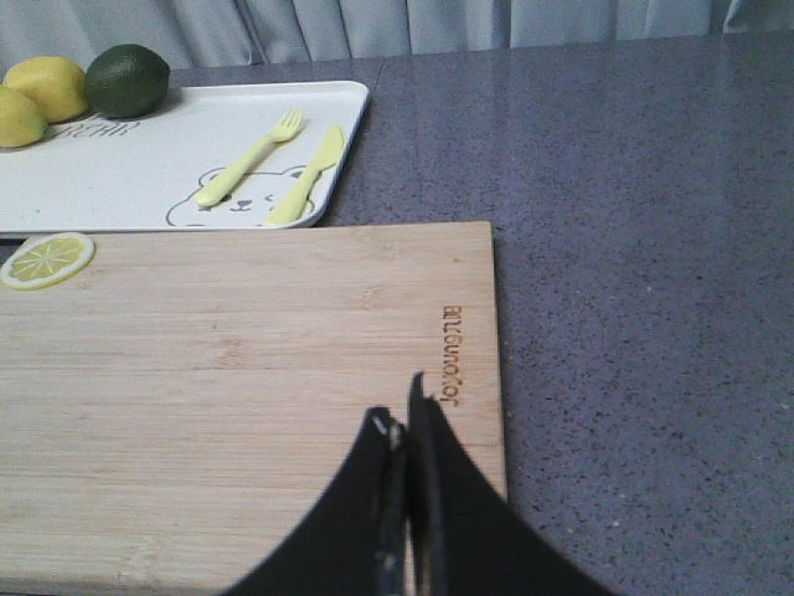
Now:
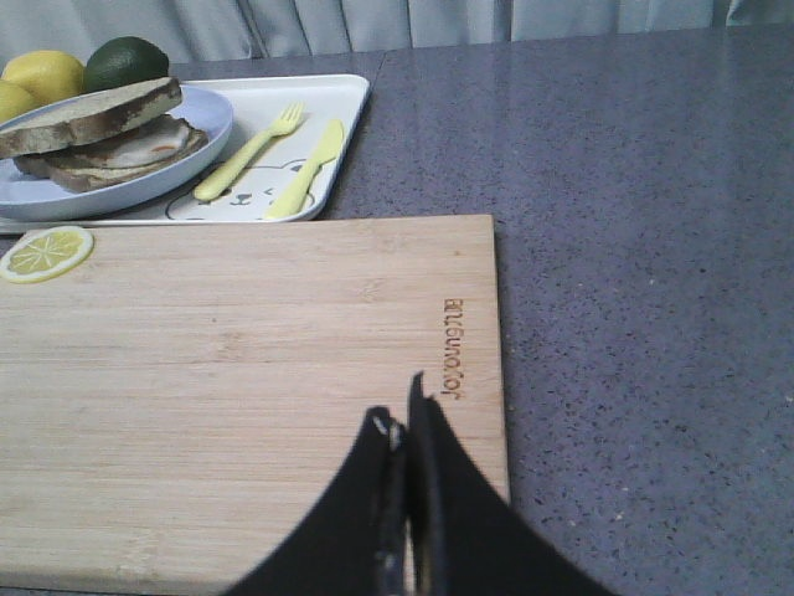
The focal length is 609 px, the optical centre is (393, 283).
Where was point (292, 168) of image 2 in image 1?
[292, 174]
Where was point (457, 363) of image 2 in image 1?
[455, 370]
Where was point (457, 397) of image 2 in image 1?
[455, 404]
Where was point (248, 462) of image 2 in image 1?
[248, 469]
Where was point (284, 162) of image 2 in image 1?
[284, 168]
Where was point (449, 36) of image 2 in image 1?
[449, 43]
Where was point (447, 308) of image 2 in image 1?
[446, 315]
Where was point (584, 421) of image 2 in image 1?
[582, 428]
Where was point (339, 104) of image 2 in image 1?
[338, 111]
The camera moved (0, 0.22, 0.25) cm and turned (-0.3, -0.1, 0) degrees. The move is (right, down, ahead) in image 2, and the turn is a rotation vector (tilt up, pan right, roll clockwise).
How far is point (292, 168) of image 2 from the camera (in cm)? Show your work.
In image 1: (292, 174)
Lens distortion: small
Without the rotation = (292, 174) rotated by (0.3, 0.1, 0) degrees = (293, 171)
Disparity in y = 171 - 168 = 3 px, too small to triangulate
Estimated depth ≈ 50.3 cm
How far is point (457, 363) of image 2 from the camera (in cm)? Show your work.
In image 1: (455, 370)
Lens distortion: small
Without the rotation = (455, 370) rotated by (0.3, 0.1, 0) degrees = (456, 367)
Disparity in y = 367 - 363 = 4 px, too small to triangulate
Estimated depth ≈ 30.0 cm
